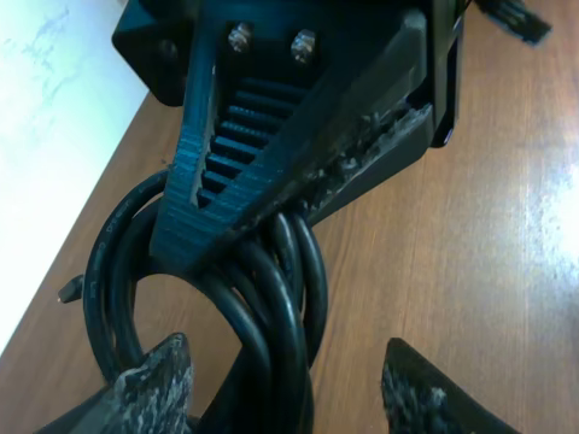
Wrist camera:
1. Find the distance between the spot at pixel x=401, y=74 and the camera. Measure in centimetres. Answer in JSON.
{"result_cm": 9.4}
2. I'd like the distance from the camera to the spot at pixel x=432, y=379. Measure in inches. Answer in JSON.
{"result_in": 2.8}
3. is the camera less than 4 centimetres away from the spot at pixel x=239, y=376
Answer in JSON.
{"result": false}
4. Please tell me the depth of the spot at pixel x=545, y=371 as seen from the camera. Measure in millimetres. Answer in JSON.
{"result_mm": 333}
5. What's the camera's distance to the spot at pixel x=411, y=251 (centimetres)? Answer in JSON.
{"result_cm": 42.4}
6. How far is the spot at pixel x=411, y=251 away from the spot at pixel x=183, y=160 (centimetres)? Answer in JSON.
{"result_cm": 36.4}
